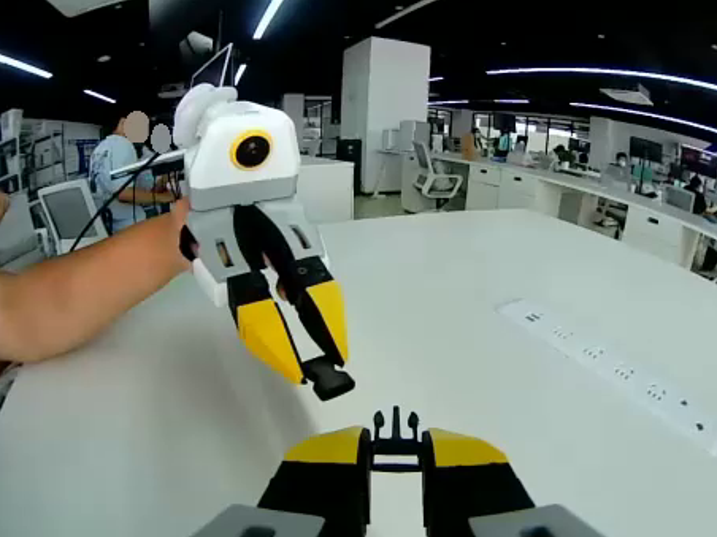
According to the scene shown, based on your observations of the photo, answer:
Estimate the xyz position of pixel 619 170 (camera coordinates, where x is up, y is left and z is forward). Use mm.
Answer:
(1355, -3324, 3222)

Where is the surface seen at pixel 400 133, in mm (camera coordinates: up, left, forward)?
(1718, -499, 3979)

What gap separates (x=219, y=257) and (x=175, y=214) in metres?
0.082

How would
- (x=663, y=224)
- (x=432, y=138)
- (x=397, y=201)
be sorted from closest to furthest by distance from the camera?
1. (x=663, y=224)
2. (x=432, y=138)
3. (x=397, y=201)

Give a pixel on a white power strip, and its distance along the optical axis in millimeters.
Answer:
[613, 371], 237 millimeters

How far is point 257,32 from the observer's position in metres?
3.654

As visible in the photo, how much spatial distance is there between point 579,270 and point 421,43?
5185mm

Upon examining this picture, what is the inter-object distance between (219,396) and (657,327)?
50.0 cm

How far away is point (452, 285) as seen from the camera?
42.5 centimetres

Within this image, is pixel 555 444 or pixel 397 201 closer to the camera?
pixel 555 444

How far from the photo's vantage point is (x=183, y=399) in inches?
9.12

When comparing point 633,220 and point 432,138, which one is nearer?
point 633,220

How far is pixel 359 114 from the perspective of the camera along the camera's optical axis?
15.070 feet

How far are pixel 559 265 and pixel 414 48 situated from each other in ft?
16.532

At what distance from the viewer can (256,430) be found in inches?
8.25

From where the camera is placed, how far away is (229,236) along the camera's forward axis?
205 mm

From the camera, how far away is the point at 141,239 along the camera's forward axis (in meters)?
0.266

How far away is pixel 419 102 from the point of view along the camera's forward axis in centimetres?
454.5
